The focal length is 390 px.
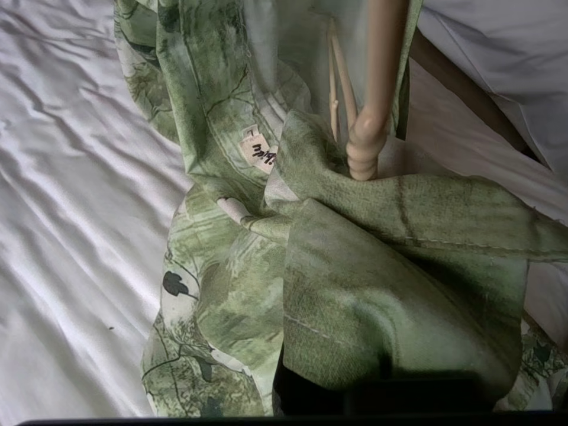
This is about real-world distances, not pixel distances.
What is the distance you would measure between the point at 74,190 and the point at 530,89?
111.0 cm

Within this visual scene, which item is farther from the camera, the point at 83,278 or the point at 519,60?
the point at 519,60

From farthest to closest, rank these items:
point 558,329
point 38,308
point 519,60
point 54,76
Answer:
1. point 519,60
2. point 54,76
3. point 558,329
4. point 38,308

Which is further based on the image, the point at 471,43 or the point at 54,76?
the point at 471,43

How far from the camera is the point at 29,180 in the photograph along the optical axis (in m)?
0.400

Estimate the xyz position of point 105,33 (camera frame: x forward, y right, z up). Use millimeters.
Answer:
(526, -234, 237)

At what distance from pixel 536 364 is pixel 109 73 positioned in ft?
1.893

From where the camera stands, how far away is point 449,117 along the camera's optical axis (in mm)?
545

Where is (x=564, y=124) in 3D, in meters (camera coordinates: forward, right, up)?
(0.967, 0.767, 0.243)

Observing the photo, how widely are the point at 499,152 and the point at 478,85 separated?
28.08 inches

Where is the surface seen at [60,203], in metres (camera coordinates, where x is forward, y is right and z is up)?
(0.391, -0.216, 0.009)

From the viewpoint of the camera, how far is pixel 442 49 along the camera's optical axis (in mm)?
1113

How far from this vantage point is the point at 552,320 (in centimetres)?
40.3

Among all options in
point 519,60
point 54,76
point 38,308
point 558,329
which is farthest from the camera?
point 519,60

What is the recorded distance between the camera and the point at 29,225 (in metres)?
0.375

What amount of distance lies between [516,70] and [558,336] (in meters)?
0.860

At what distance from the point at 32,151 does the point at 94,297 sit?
0.180 metres

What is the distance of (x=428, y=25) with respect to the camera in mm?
1102

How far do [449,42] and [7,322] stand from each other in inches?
47.22

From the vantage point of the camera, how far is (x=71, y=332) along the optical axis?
332 millimetres

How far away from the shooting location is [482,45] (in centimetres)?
102.0

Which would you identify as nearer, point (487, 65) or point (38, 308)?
point (38, 308)

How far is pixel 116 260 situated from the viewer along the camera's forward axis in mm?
369
